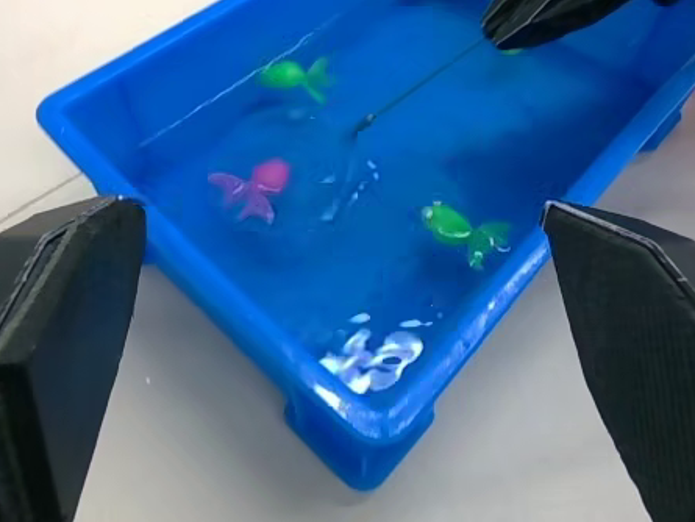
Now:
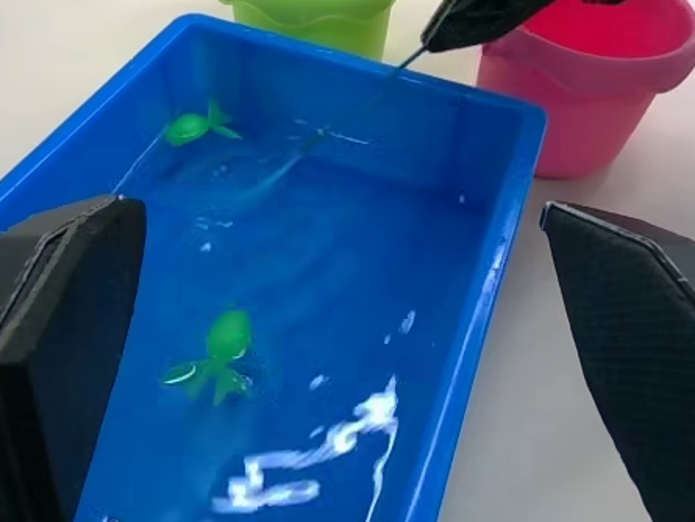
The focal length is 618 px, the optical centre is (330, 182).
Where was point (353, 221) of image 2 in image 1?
[545, 78]
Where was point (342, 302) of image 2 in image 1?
[520, 133]
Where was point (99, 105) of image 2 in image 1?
out of view
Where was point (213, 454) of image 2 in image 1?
[394, 201]
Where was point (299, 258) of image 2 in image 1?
[491, 94]
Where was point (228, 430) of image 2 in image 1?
[409, 190]
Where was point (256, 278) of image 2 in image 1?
[453, 98]
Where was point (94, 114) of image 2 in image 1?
out of view
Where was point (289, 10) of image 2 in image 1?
out of view
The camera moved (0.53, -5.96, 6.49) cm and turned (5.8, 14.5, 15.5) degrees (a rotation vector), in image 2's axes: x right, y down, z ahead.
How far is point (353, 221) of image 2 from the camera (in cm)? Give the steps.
Same point in image 1: (545, 78)
Lens distortion: small
Without the rotation = (545, 78) rotated by (-5.8, -14.5, -15.5) degrees = (356, 115)
Shift in y = 115 - 221 = -106 px
Pixels from centre = 115 - 182 = -67 px
Depth = (focal length * move down - pixels from centre * move ahead) / shift = (618 * (-5.96) - (-67) * 6.49) / (-106) = (-3683.28 - (-434.83)) / (-106) = -3248.45 / (-106) = 30.6 cm
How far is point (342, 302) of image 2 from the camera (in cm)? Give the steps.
Same point in image 1: (520, 133)
Lens distortion: small
Without the rotation = (520, 133) rotated by (-5.8, -14.5, -15.5) degrees = (348, 170)
Shift in y = 170 - 302 = -132 px
Pixels from centre = 170 - 182 = -12 px
Depth = (focal length * move down - pixels from centre * move ahead) / shift = (618 * (-5.96) - (-12) * 6.49) / (-132) = (-3683.28 - (-77.88)) / (-132) = -3605.4 / (-132) = 27.3 cm
